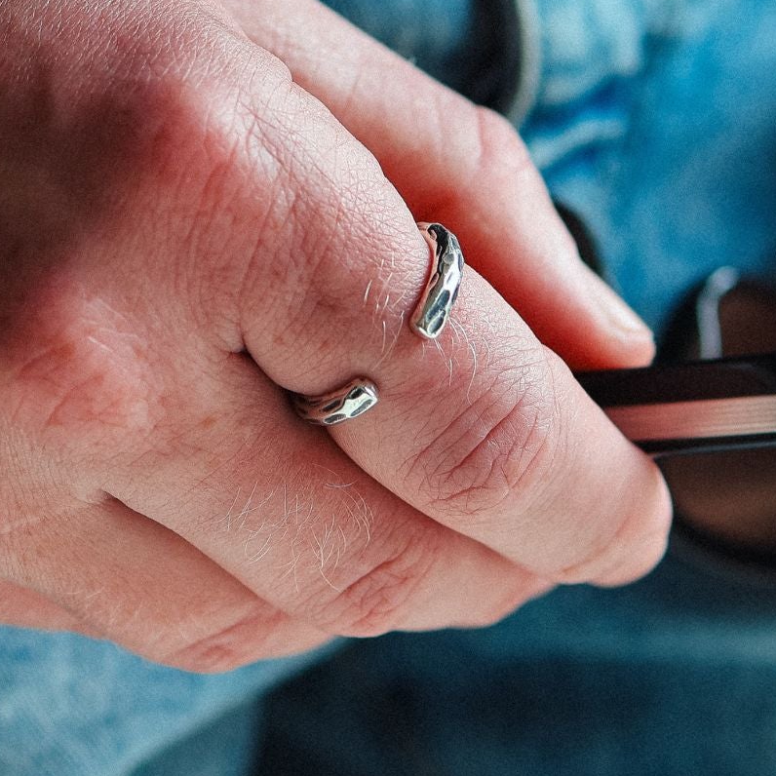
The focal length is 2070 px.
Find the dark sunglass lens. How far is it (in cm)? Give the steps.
Location: (757, 477)
Opposite edges: (752, 547), (763, 287)
Size in the image = sqrt((763 - 752)**2 + (547 - 287)**2) = 260 px
Actual size ~ 4.0 cm
Depth = focal length * actual size / size in the image = 2070 * 4.0 / 260 = 31.8 cm
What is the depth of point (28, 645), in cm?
27.1
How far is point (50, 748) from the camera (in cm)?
27.1
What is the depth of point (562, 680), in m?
0.370
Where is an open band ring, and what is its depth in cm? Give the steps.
Location: (419, 323)
Opposite edges: (325, 424), (460, 252)
Size in the image = sqrt((460 - 325)**2 + (424 - 252)**2) = 219 px
Actual size ~ 2.1 cm
Depth = focal length * actual size / size in the image = 2070 * 2.1 / 219 = 19.8 cm
